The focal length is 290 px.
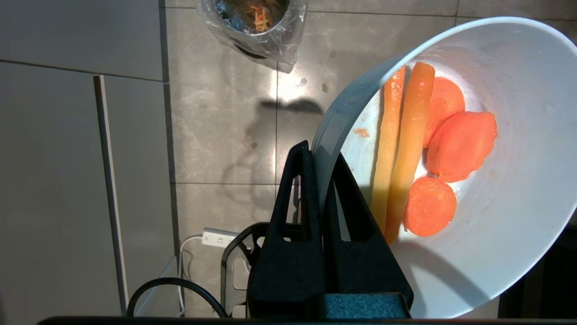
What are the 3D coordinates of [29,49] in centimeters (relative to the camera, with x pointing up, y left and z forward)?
(17.0, 37.7, 42.2)

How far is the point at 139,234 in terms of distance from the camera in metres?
0.774

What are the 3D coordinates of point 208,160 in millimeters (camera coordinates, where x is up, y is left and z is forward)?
(24, 294, 1063)

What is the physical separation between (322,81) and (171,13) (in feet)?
1.765

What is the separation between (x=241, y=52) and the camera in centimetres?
97.5

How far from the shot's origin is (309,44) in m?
0.978

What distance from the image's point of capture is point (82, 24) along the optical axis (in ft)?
1.734

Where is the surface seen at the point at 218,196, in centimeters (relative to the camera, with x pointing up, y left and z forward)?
(-10.8, 26.4, 109.6)

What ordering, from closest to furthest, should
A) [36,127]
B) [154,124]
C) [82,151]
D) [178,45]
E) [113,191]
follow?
[36,127]
[82,151]
[113,191]
[154,124]
[178,45]

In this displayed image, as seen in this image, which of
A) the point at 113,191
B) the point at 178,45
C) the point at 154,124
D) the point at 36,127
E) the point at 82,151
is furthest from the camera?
the point at 178,45

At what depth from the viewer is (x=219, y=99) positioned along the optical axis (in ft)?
3.318

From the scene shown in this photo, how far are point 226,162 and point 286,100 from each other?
1.003ft

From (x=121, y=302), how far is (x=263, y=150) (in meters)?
0.611

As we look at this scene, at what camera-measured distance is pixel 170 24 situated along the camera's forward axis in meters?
0.948

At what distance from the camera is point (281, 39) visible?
27.81 inches

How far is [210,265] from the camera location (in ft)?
3.823

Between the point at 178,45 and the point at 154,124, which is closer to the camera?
the point at 154,124

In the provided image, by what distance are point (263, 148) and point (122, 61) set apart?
1.692ft

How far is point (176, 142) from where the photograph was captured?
1044 millimetres

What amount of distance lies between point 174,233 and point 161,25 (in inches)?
29.18

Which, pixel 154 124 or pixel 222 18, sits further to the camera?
pixel 154 124

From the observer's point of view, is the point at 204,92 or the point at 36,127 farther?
the point at 204,92

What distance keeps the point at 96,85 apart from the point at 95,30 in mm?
105
